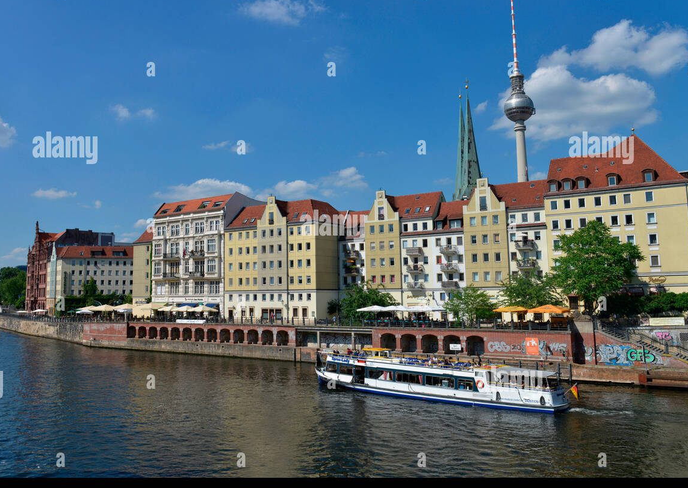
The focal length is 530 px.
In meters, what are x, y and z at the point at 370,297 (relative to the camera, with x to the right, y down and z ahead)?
(3.84, 7.75, 76.65)

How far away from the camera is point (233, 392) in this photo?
1989 inches

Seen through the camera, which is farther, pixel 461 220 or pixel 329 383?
pixel 461 220

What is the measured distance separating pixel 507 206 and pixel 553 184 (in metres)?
6.91

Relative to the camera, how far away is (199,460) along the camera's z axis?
29834 mm

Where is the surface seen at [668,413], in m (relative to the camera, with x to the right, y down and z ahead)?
(24.13, 12.67, 39.62)

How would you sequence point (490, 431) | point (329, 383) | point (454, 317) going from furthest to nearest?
point (454, 317)
point (329, 383)
point (490, 431)

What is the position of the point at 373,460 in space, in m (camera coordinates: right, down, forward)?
(1.70, 12.50, 30.31)

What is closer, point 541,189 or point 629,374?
point 629,374

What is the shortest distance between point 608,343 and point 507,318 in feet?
57.2

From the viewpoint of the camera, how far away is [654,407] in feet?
136

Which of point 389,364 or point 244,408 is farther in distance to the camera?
point 389,364

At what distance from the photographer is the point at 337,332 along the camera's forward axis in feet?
247

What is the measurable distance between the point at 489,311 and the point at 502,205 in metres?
16.9

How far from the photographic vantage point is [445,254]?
78338 millimetres

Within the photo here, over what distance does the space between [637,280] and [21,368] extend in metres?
78.0

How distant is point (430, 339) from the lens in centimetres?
6804

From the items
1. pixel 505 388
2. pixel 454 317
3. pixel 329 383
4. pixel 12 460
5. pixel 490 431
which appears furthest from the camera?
pixel 454 317

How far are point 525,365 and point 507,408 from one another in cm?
1200

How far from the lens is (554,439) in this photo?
34665 millimetres

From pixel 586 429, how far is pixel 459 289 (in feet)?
131

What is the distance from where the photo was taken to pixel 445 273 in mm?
78782

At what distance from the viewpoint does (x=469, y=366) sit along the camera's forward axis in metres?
48.9
